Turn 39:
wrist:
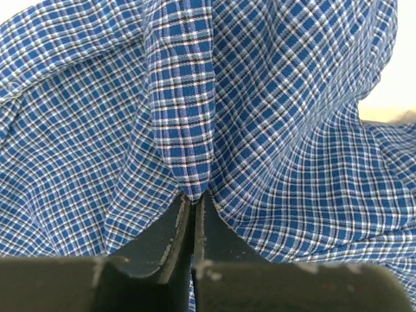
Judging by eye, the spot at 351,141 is 8.1 in from the camera.
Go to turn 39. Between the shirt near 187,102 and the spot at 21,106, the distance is 5.2 in.
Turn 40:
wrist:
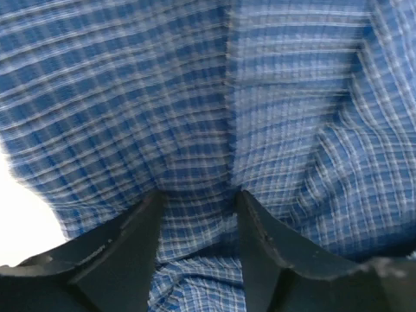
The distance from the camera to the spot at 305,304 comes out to 1.9 in.
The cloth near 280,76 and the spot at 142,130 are 2.2 in apart.
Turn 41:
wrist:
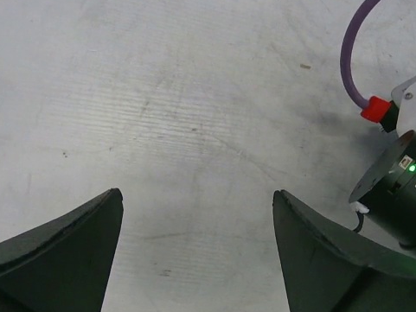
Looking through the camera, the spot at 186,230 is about 12.0 in away.
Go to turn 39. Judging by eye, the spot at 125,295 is 1.6 in from the camera.
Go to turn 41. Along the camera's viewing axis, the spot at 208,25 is 12.3 in out.
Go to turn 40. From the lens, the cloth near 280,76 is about 4.9 in away.
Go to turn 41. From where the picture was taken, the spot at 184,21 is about 12.2 in away.
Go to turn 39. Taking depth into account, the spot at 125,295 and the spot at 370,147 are 7.7 in apart.
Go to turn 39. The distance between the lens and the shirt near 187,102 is 5.0 in.
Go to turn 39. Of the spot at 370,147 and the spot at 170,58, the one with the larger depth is the spot at 370,147.
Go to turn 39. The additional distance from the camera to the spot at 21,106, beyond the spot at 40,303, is 6.9 in.
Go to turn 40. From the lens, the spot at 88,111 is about 4.6 in away.
